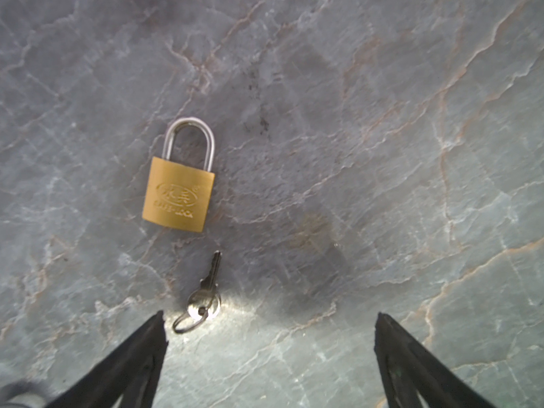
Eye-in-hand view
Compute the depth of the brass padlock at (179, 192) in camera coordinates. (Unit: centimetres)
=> The distance between the lens and the brass padlock at (179, 192) is 9.0 cm.
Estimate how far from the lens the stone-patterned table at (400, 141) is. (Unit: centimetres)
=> Seen from the camera, the stone-patterned table at (400, 141) lies at a depth of 10.4 cm.
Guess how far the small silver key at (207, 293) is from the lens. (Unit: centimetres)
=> The depth of the small silver key at (207, 293) is 11.0 cm.
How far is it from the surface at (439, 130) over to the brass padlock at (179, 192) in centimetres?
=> The straight-line distance between the surface at (439, 130) and the brass padlock at (179, 192) is 11.8 cm.
